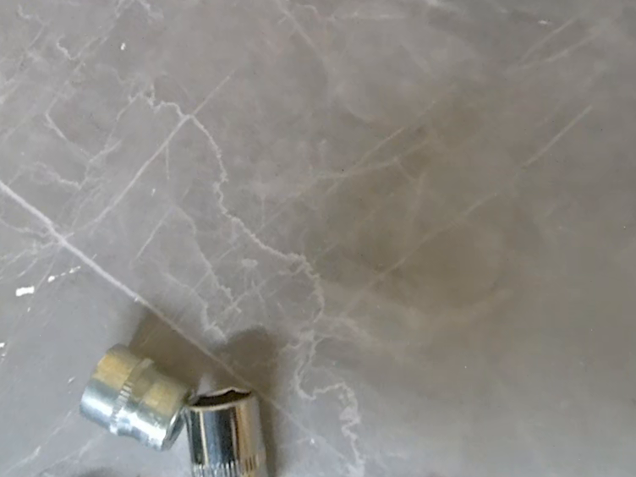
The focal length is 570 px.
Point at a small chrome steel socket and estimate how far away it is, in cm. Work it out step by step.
Pixel: (222, 413)
Edge pixels: (191, 463), (265, 455)
Size in pixels = √((265 − 191)² + (463 − 455)²) = 74 px
Physical size ≈ 1.7 cm
Distance from the camera = focal length × physical size ÷ size in pixels = 570 × 1.7 ÷ 74 = 13.1 cm
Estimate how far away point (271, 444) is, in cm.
14.4
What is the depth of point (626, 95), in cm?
12.7
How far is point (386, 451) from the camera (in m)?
0.136
